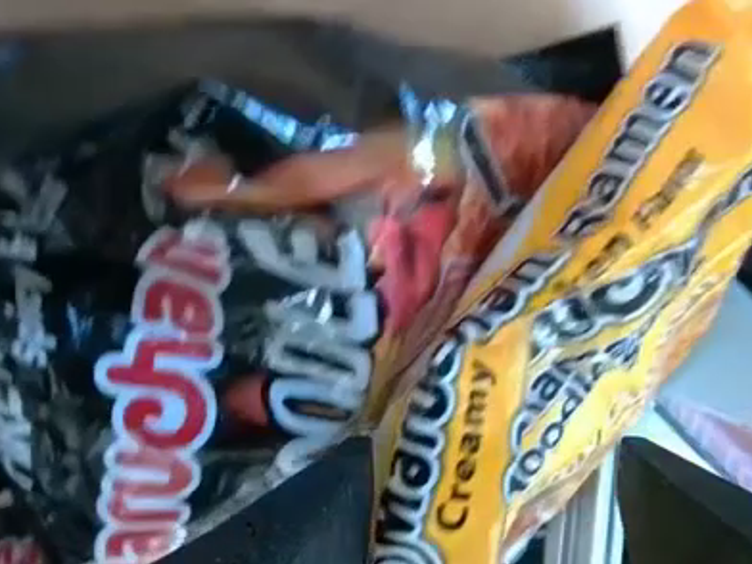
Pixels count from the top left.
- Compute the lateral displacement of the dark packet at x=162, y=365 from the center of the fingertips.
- 5.2 cm left.
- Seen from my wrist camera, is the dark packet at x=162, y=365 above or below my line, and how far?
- 2.1 cm up.
